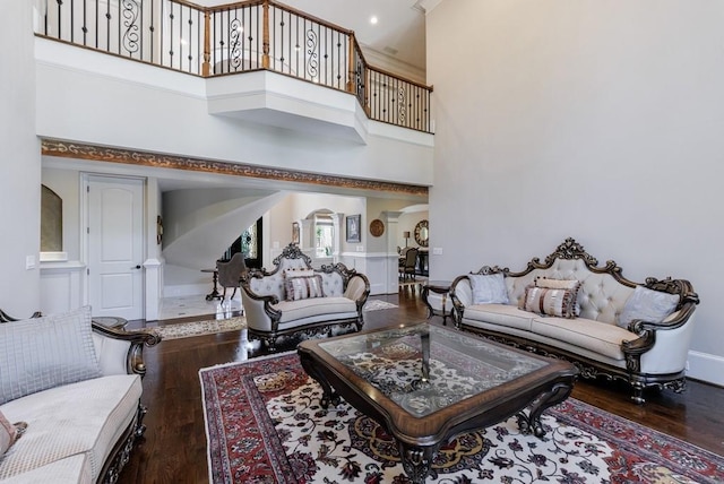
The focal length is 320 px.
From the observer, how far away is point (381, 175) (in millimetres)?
5254

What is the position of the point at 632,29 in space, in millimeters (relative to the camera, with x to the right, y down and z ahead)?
(2899, -2269, 3439)

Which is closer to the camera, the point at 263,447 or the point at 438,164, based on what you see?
the point at 263,447

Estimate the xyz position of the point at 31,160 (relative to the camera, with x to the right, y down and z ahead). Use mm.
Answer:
(-3054, -757, 2967)

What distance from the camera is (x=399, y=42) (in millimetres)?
7188

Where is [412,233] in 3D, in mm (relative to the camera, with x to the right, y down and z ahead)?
(2100, -354, 13414)

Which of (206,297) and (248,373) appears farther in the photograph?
(206,297)

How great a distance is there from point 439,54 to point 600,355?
5297 millimetres

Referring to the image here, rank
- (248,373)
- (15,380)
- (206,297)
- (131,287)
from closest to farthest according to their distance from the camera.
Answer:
(15,380)
(248,373)
(131,287)
(206,297)

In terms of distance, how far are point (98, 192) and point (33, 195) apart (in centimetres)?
212

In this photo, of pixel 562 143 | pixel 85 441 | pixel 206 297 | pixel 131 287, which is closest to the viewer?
pixel 85 441

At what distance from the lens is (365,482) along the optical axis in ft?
5.51

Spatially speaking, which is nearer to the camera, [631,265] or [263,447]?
[263,447]

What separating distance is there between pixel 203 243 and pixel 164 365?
184 inches

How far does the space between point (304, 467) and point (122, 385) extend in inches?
43.8

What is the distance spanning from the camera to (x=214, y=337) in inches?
168

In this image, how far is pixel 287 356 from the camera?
352 centimetres

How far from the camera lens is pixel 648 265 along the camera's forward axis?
331cm

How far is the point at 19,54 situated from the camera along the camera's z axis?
274 centimetres

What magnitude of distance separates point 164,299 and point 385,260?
509 cm

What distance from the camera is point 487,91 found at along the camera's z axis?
16.2ft

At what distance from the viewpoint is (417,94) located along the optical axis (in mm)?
5871

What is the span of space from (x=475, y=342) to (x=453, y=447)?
888 mm
